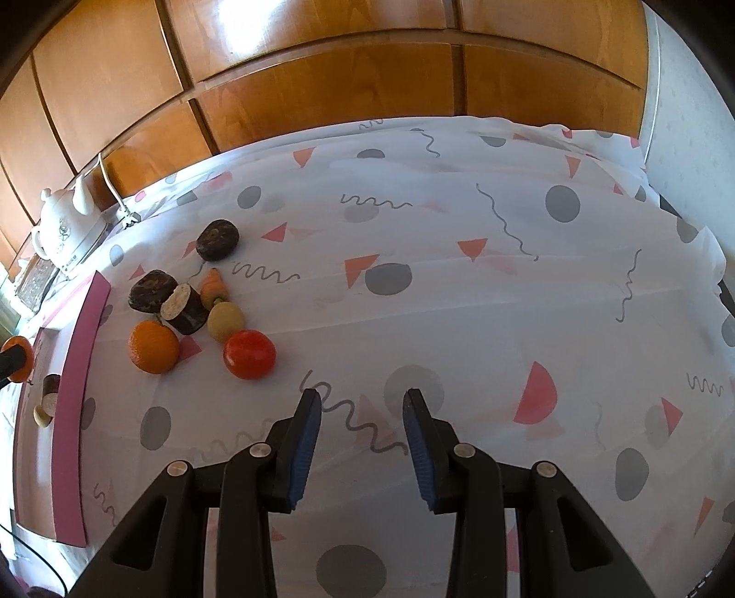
pixel <398, 148> depth estimate (mm): 255
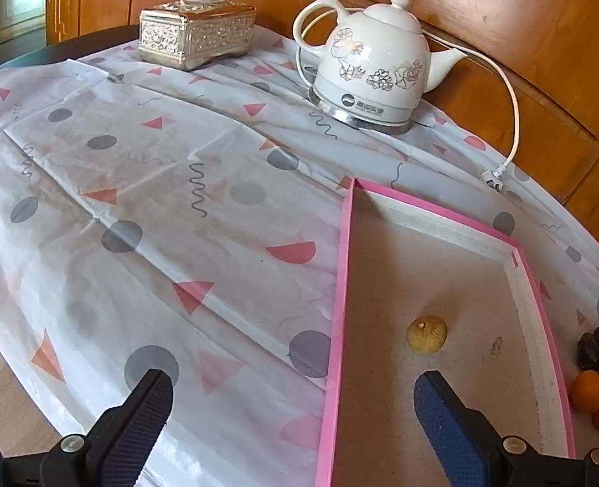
pixel <186, 97> depth estimate (mm): 384
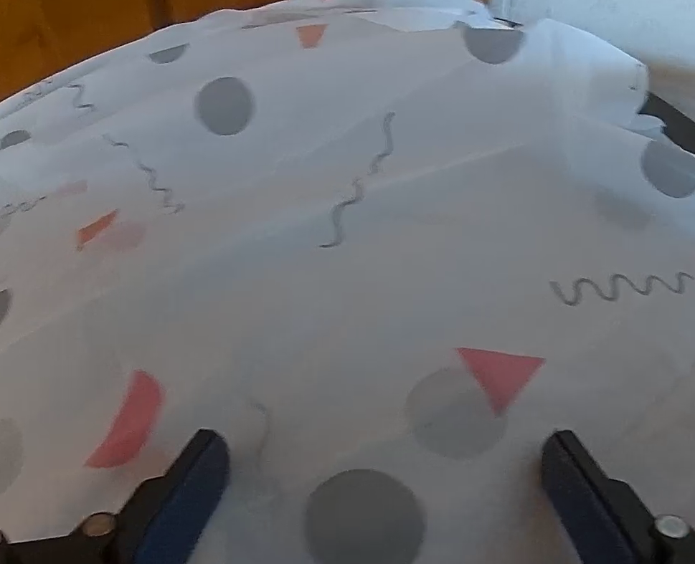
pixel <219, 416> depth estimate (mm): 127
